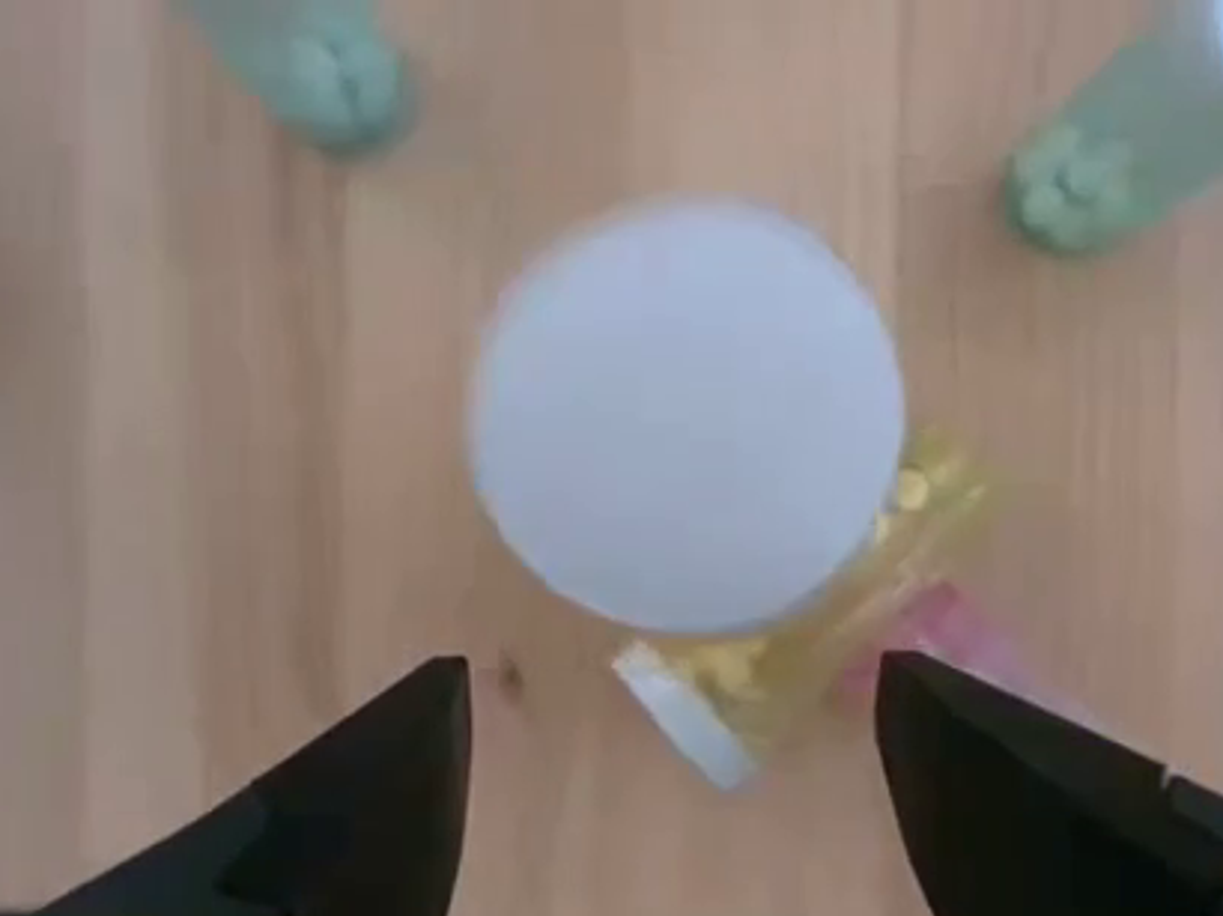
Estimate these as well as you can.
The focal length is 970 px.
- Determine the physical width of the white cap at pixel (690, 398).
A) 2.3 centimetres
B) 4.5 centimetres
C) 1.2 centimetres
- B
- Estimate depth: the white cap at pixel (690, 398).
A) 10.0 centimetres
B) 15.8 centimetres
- A
